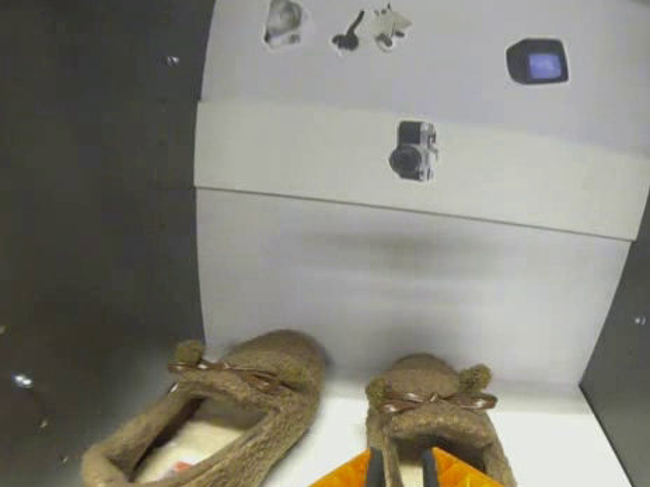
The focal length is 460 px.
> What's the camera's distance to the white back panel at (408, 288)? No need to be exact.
~340 millimetres.
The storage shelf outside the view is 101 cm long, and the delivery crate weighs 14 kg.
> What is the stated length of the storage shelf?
The storage shelf is stated to be 101 cm long.
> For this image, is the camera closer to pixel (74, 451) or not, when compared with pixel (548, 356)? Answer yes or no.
Yes.
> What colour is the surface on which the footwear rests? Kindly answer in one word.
White
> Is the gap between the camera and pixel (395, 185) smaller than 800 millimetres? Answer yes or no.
Yes.
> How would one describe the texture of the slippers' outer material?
Fuzzy and fleecy
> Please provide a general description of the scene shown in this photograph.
A pair of brown, fuzzy slippers rests on a white surface inside an enclosure with dark side walls and a pale back. Several small cut-out pictures are attached to the back, and the orange tips of a gripper are visible at the bottom edge.
